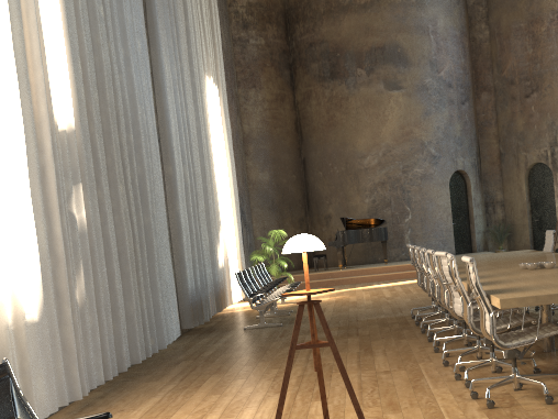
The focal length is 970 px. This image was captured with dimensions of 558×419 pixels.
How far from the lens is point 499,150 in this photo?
2724cm

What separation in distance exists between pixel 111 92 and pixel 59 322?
3467 mm

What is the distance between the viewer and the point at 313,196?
27.0 meters

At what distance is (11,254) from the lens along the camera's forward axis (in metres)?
7.12

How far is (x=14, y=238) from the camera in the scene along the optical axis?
739 centimetres

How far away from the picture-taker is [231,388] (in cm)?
848

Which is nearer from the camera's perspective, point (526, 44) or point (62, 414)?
point (62, 414)

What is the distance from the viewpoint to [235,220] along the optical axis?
67.0ft

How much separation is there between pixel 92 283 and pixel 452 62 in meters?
18.8

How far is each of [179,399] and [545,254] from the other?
5283 millimetres

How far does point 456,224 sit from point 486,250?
1.42 m

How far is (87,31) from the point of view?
10255mm

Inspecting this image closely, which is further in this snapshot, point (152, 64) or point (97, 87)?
point (152, 64)

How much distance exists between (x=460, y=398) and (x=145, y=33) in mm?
8237

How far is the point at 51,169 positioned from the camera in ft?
27.2

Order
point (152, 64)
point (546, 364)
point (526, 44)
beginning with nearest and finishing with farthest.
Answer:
point (546, 364)
point (152, 64)
point (526, 44)

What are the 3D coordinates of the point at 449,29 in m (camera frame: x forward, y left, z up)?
(26.21, -4.60, 4.82)

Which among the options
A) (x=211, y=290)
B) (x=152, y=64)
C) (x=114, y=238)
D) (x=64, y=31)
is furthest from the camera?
(x=211, y=290)

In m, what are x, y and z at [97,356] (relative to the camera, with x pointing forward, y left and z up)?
(9.01, 1.66, -1.36)

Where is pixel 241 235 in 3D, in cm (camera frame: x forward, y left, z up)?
(2174, 83, -60)

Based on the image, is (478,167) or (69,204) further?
(478,167)

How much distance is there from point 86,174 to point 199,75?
8.69 m

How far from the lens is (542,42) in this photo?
25.7 m
